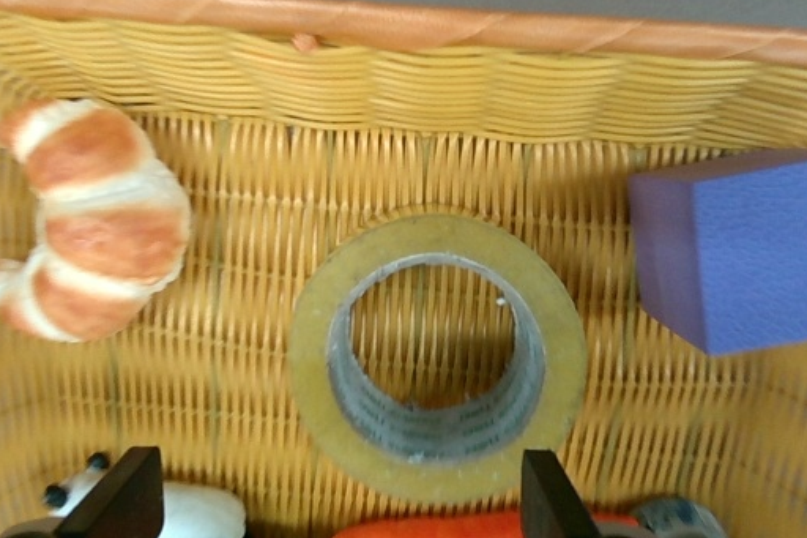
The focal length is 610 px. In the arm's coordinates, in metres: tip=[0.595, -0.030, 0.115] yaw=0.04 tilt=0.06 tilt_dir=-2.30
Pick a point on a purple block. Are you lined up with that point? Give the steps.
Purple block: pixel (762, 250)
Going straight down, the gripper lands at: (368, 357)
Offset right in the image ~ 0.135 m
Offset up in the image ~ 0.056 m
Image right, in the arm's axes = (cos(yaw), sin(yaw)) = (cos(0.04), sin(0.04)) = (0.999, 0.040)
Image up, in the arm's axes = (-sin(yaw), cos(yaw)) = (-0.040, 0.999)
Move = offset right * image right + offset up * image up = 0.135 * (0.999, 0.040) + 0.056 * (-0.040, 0.999) = (0.133, 0.061) m
New position = tip + move = (0.595, -0.030) + (0.133, 0.061) = (0.728, 0.031) m
Distance to move = sqrt(0.133**2 + 0.061**2) = 0.146 m
Lined up (within 0.02 m)? 0.146 >= 0.02, so no
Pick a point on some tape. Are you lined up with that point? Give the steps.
Tape: pixel (426, 243)
Going straight down, the gripper lands at: (368, 357)
Offset right in the image ~ 0.024 m
Offset up in the image ~ 0.057 m
Image right, in the arm's axes = (cos(yaw), sin(yaw)) = (cos(0.04), sin(0.04)) = (0.999, 0.040)
Image up, in the arm's axes = (-sin(yaw), cos(yaw)) = (-0.040, 0.999)
Move = offset right * image right + offset up * image up = 0.024 * (0.999, 0.040) + 0.057 * (-0.040, 0.999) = (0.022, 0.058) m
New position = tip + move = (0.595, -0.030) + (0.022, 0.058) = (0.617, 0.028) m
Distance to move = sqrt(0.022**2 + 0.058**2) = 0.062 m
Lined up (within 0.02 m)? 0.062 >= 0.02, so no
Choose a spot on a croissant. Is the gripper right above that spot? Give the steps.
Croissant: pixel (84, 221)
Going straight down, the gripper lands at: (368, 357)
Offset right in the image ~ -0.100 m
Offset up in the image ~ 0.067 m
Image right, in the arm's axes = (cos(yaw), sin(yaw)) = (cos(0.04), sin(0.04)) = (0.999, 0.040)
Image up, in the arm's axes = (-sin(yaw), cos(yaw)) = (-0.040, 0.999)
Move = offset right * image right + offset up * image up = -0.100 * (0.999, 0.040) + 0.067 * (-0.040, 0.999) = (-0.103, 0.063) m
New position = tip + move = (0.595, -0.030) + (-0.103, 0.063) = (0.492, 0.033) m
Distance to move = sqrt((-0.103)**2 + 0.063**2) = 0.121 m
Lined up (within 0.02 m)? 0.121 >= 0.02, so no
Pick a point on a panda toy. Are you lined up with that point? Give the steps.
Panda toy: pixel (178, 523)
Going straight down, the gripper lands at: (368, 357)
Offset right in the image ~ -0.083 m
Offset up in the image ~ -0.065 m
Image right, in the arm's axes = (cos(yaw), sin(yaw)) = (cos(0.04), sin(0.04)) = (0.999, 0.040)
Image up, in the arm's axes = (-sin(yaw), cos(yaw)) = (-0.040, 0.999)
Move = offset right * image right + offset up * image up = -0.083 * (0.999, 0.040) + (-0.065) * (-0.040, 0.999) = (-0.080, -0.068) m
New position = tip + move = (0.595, -0.030) + (-0.080, -0.068) = (0.515, -0.098) m
Distance to move = sqrt((-0.080)**2 + (-0.068)**2) = 0.105 m
Lined up (within 0.02 m)? 0.105 >= 0.02, so no
